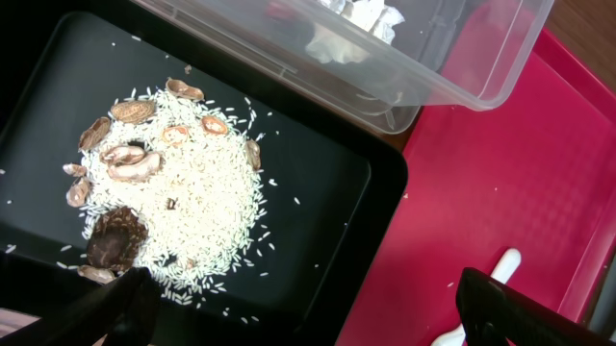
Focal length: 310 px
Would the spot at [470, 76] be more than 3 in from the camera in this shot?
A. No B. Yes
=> B
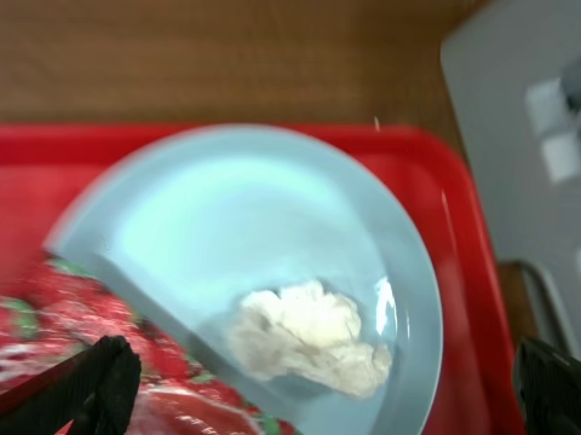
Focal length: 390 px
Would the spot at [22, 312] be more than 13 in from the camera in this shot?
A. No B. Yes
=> A
